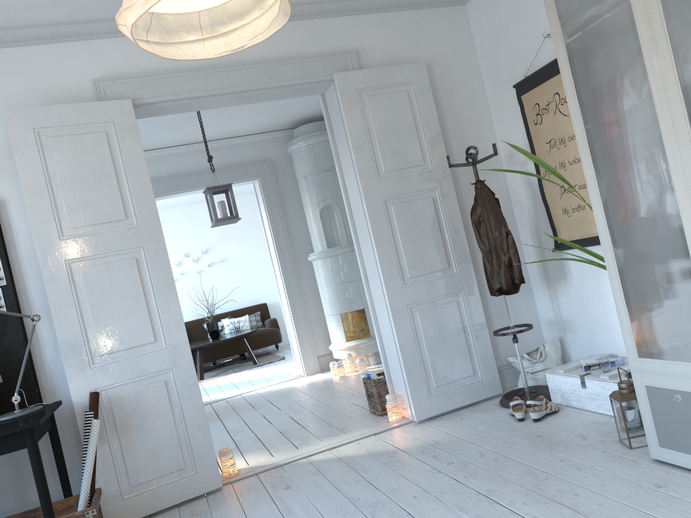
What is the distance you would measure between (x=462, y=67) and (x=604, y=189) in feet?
5.50

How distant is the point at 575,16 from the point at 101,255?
427cm

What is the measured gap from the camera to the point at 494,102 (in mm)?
4246

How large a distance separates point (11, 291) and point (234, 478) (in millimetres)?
1664

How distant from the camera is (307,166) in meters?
6.54

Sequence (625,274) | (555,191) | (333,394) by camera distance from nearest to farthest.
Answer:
(555,191) → (625,274) → (333,394)

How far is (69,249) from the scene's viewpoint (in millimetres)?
3263

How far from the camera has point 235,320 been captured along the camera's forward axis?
1005cm

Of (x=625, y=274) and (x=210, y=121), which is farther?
(x=210, y=121)

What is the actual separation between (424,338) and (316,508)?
143 centimetres

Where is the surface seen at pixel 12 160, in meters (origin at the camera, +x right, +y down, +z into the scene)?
(-1.86, -0.61, 3.34)

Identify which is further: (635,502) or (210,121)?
(210,121)

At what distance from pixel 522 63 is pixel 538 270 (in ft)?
4.60

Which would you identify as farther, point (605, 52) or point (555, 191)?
point (605, 52)

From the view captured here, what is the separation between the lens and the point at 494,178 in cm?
429

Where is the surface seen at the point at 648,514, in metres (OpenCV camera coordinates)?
(1.08, 0.87, 2.12)

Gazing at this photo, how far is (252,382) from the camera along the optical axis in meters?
7.30

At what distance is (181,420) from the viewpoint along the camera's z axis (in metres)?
3.43

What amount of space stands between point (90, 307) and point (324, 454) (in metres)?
1.64

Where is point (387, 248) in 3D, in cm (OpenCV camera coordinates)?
(28, -14, 391)

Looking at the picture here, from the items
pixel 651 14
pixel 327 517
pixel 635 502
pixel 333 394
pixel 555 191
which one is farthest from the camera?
pixel 333 394

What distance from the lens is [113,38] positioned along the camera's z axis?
3555mm

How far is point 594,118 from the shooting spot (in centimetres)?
503
